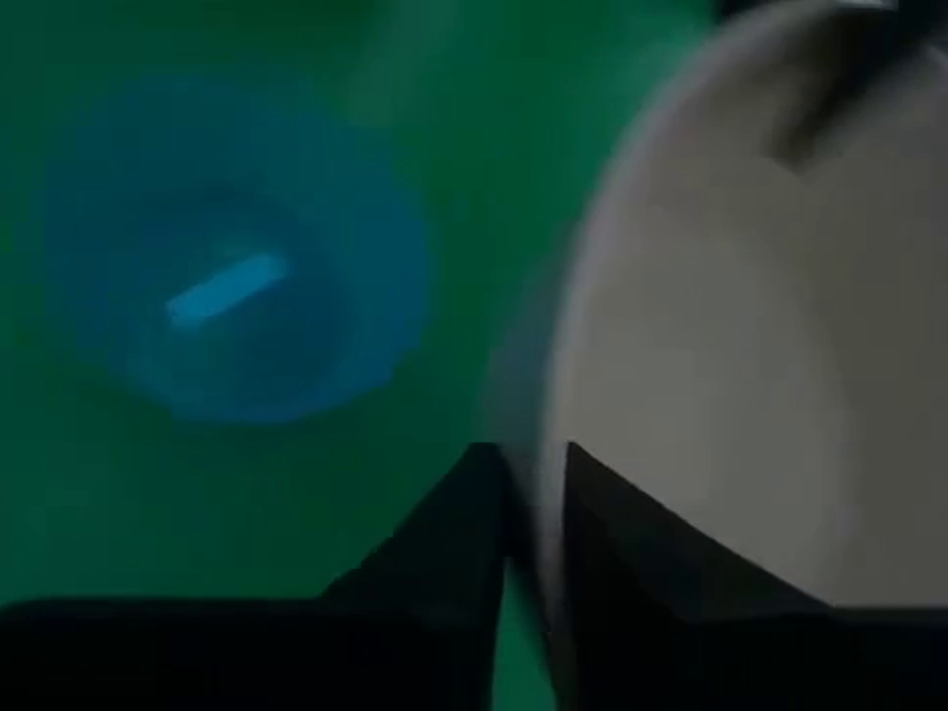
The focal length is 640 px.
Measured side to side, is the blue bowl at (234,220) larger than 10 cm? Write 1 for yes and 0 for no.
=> 1
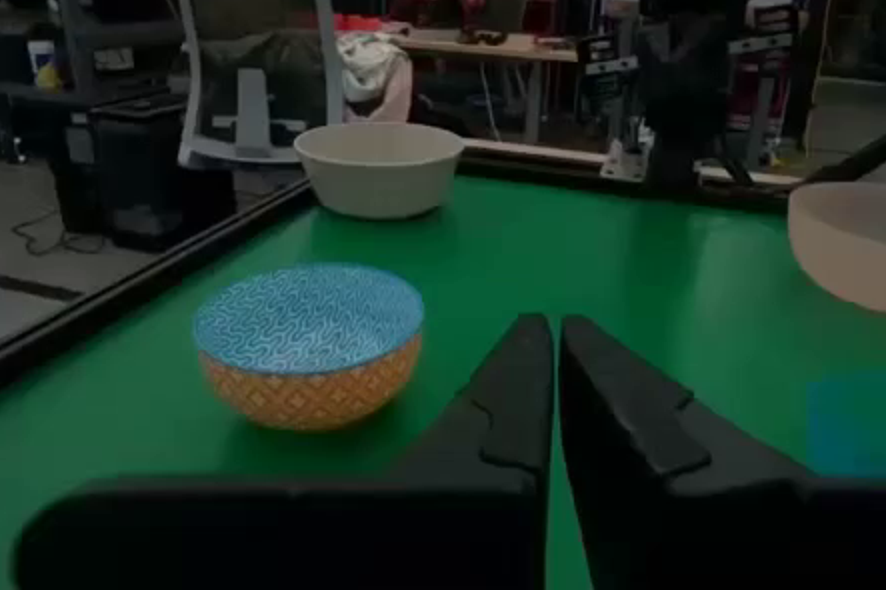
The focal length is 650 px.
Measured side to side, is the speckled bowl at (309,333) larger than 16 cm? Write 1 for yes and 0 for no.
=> 0
